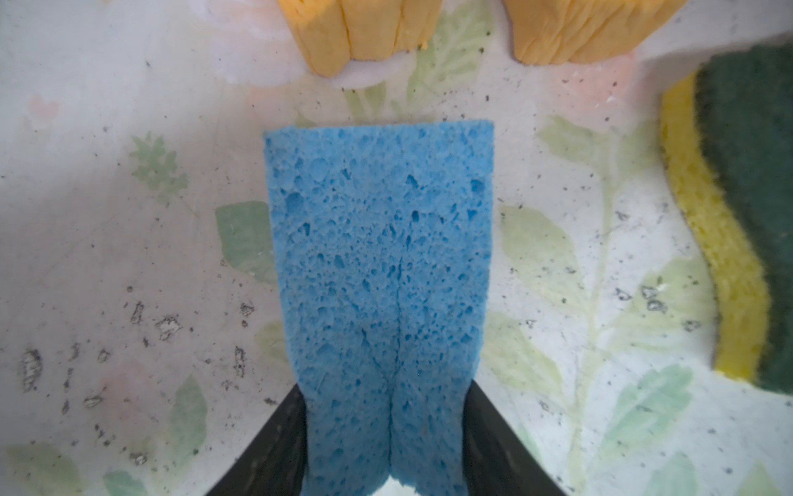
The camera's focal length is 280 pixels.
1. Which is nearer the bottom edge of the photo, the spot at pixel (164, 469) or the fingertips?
The spot at pixel (164, 469)
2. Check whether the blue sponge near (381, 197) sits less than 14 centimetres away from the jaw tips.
Yes
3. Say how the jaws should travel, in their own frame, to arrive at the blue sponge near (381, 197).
Left: 0.1 centimetres / up: 6.3 centimetres / forward: 1.2 centimetres
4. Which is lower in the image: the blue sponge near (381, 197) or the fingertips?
The fingertips
